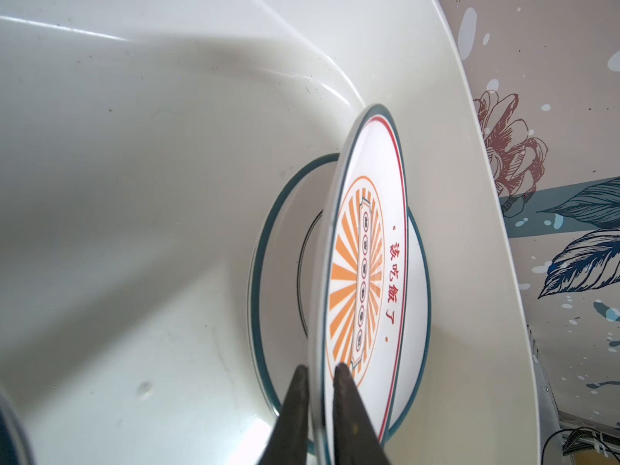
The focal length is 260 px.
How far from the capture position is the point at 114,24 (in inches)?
4.29

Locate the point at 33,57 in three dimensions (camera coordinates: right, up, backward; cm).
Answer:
(-10.0, 6.0, -9.8)

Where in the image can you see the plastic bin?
(152, 161)

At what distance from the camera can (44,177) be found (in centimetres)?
9.8

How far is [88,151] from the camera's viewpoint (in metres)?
0.107

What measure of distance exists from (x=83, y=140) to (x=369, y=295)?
0.510 feet

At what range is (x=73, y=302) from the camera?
0.101 m

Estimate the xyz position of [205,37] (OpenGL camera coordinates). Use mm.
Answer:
(-52, 92, -132)

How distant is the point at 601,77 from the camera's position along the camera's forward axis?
1.113 feet

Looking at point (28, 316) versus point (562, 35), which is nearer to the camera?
point (28, 316)

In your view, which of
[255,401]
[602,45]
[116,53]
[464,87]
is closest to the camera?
[116,53]

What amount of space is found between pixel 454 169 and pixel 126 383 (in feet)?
0.785

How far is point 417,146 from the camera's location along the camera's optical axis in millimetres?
218

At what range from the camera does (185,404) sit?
12.1cm

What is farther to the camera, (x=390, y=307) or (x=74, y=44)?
(x=390, y=307)

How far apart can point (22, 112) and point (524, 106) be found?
568mm

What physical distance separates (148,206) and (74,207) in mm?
24

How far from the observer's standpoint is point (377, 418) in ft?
0.555
